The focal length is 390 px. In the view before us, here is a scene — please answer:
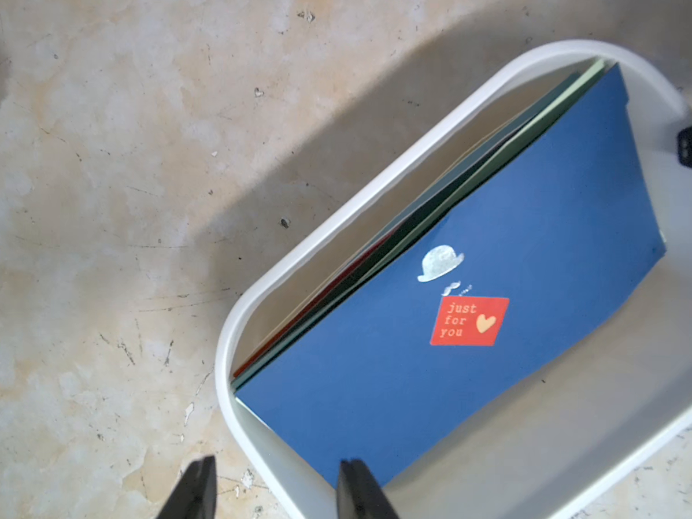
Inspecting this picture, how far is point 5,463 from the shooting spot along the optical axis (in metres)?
0.23

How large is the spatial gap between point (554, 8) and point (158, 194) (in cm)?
27.0

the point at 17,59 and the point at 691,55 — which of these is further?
the point at 691,55

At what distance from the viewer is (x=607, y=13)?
0.867 ft

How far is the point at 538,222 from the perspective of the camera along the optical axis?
8.21 inches

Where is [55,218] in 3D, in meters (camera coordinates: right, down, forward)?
(-0.195, -0.026, 0.231)

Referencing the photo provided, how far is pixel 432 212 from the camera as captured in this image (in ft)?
0.63

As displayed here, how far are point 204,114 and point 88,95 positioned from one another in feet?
0.26

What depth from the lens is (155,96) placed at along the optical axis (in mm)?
238

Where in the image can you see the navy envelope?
(526, 212)

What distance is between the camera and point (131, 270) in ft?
0.77

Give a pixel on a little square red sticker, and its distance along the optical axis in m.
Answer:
(469,322), 0.216 m

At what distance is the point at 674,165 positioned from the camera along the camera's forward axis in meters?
0.20

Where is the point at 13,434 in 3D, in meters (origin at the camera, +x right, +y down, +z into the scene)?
(-0.224, 0.111, 0.228)

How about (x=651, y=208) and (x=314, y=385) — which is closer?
(x=314, y=385)

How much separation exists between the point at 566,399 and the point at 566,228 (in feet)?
0.32

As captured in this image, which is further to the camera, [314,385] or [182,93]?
[182,93]

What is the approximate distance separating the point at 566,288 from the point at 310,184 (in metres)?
0.15

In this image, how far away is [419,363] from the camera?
214mm
